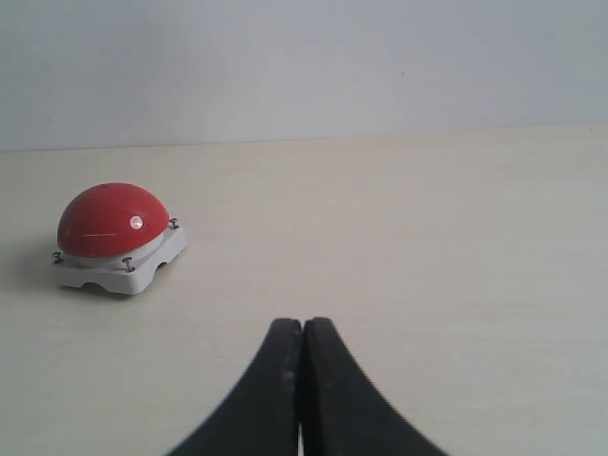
Give the range difference of the surface at column 89, row 306 relative to the surface at column 189, row 425.
(a) 10 centimeters
(b) 5 centimeters
=> a
how far away is the surface at column 524, row 60 from the surface at column 363, row 274
(a) 153 centimeters
(b) 304 centimeters
(c) 77 centimeters
(d) 39 centimeters
=> d
I wonder if the surface at column 485, row 233 is further away from the camera than the surface at column 188, row 99.
(a) Yes
(b) No
=> b
